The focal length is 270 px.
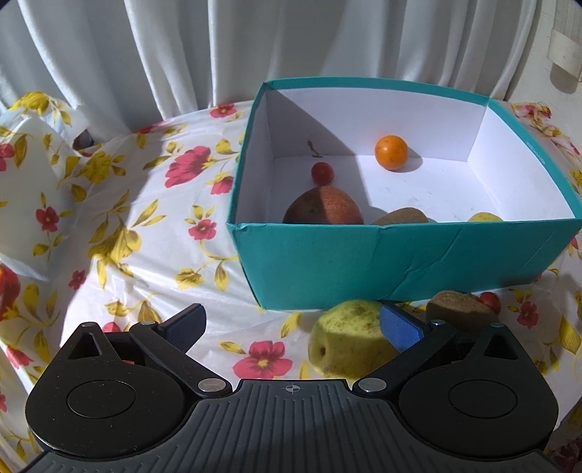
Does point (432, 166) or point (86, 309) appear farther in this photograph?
point (432, 166)

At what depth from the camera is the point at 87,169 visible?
1.101 feet

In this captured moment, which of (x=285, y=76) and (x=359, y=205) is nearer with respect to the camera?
(x=359, y=205)

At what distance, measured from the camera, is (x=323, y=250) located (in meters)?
0.148

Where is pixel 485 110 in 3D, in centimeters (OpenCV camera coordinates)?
(25.2, -16.8, 25.6)

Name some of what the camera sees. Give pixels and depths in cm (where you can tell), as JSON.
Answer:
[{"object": "cherry tomato", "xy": [489, 298], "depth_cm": 18.6}, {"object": "kiwi", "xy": [400, 218]}, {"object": "flowered cloth", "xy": [127, 226], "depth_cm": 29.6}, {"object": "green pear", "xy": [346, 338], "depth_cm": 15.1}, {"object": "teal box", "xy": [382, 254], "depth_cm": 15.1}, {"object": "red apple", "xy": [323, 211], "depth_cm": 21.2}]

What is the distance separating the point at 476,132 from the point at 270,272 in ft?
1.095

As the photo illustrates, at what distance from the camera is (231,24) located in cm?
30.5

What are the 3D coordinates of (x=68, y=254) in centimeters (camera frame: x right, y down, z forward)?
(-29.8, 1.9, 27.4)

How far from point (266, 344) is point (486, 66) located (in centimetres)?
73.5

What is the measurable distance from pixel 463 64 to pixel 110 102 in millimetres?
724

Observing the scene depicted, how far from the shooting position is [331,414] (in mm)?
50

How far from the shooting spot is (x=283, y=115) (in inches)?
11.55

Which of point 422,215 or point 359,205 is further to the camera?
point 359,205

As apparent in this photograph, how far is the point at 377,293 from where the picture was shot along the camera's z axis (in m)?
0.193

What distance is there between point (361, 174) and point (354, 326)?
0.694 ft

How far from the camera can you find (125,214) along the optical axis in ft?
1.006

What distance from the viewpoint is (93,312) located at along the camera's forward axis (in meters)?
0.226
